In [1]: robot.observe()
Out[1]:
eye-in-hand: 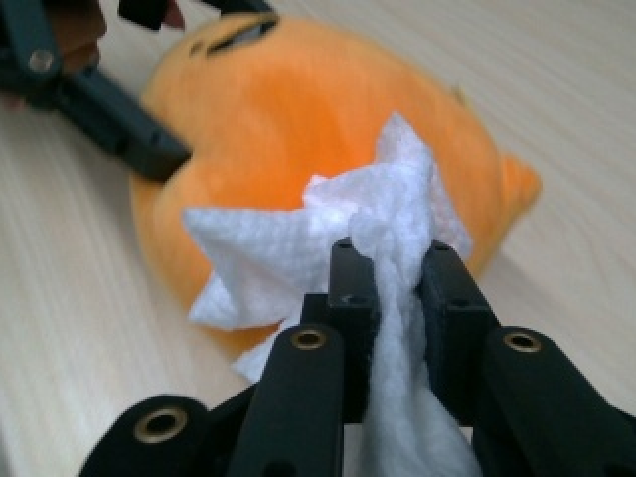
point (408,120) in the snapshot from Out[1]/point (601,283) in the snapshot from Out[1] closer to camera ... point (408,120) in the snapshot from Out[1]
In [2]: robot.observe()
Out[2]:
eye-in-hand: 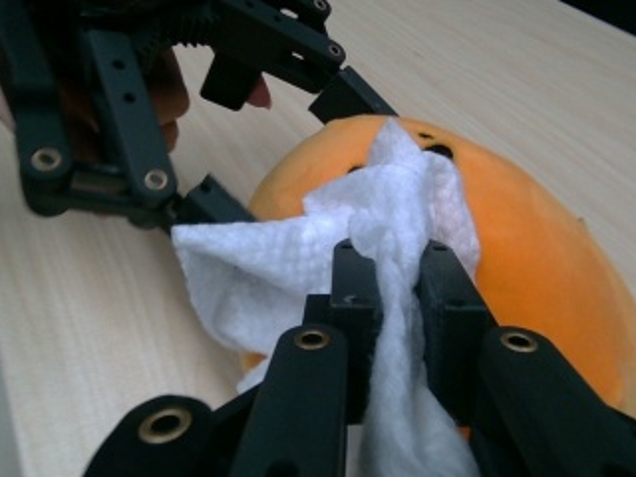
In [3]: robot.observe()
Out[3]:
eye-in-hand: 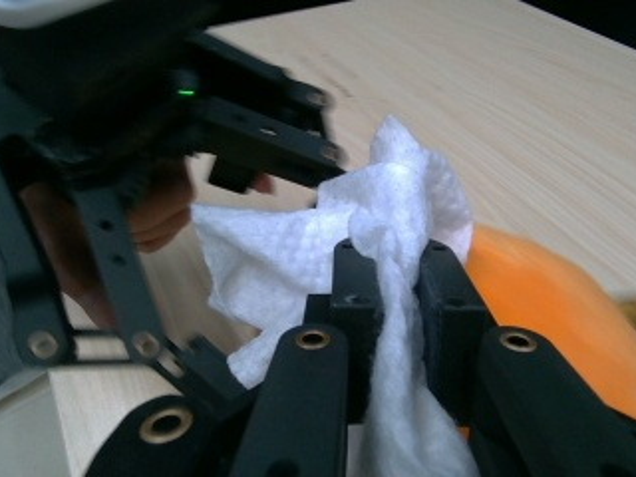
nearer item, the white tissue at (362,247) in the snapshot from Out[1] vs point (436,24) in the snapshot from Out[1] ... the white tissue at (362,247) in the snapshot from Out[1]
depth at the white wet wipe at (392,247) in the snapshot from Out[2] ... 4 in
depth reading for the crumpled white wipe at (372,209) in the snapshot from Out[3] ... 4 in
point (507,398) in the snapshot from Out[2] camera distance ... 2 in
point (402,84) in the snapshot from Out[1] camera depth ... 5 in
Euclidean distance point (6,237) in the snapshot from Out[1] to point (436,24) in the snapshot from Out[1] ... 13 in
